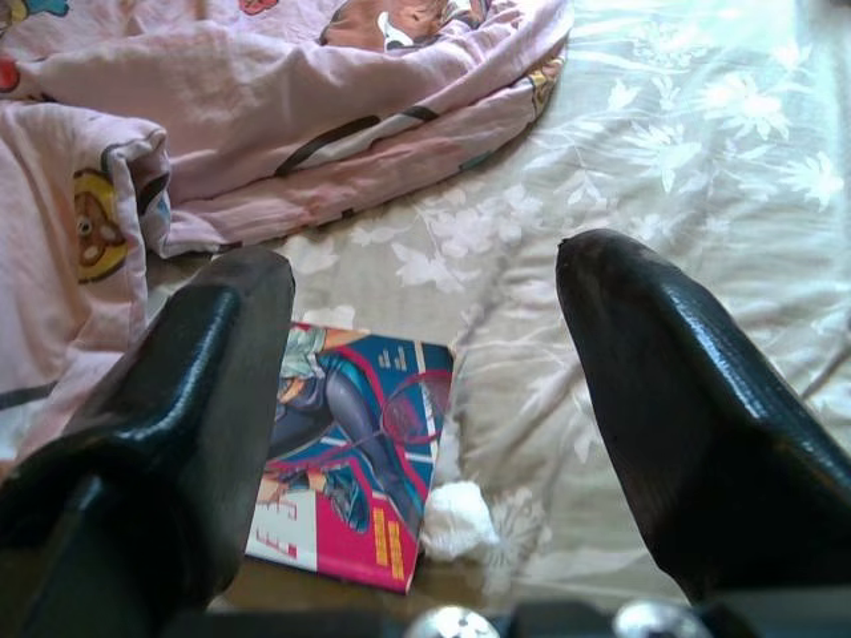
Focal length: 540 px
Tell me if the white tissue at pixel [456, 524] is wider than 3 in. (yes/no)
no
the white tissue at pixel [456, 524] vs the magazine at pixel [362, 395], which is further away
That would be the magazine.
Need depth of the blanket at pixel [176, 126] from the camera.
41.2 cm.
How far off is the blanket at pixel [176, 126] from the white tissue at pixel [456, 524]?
About 35.5 cm.
